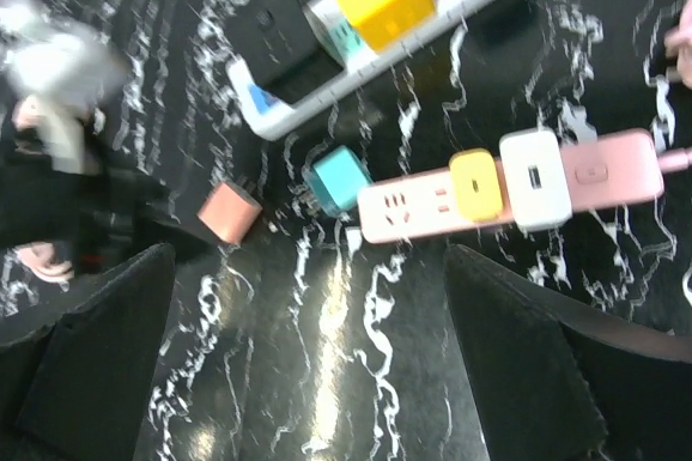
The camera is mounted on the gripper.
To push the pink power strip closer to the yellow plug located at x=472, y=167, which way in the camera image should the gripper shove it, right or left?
left
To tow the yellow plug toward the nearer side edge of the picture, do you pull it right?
yes
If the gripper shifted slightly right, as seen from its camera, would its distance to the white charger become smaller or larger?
smaller
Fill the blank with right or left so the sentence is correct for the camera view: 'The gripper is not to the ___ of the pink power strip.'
right
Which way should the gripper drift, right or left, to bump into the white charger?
right
